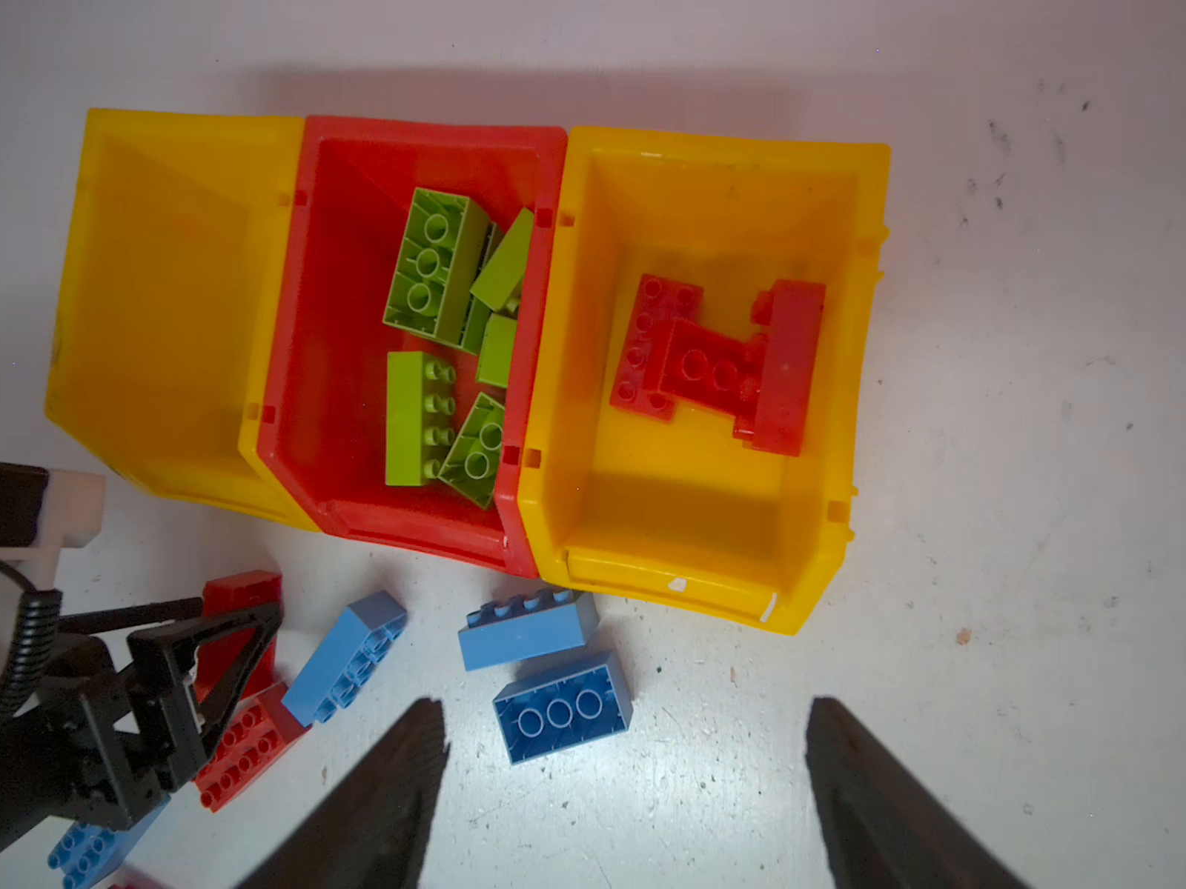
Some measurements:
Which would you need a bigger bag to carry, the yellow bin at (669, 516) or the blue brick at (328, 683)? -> the yellow bin
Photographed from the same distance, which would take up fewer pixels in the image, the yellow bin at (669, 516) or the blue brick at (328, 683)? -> the blue brick
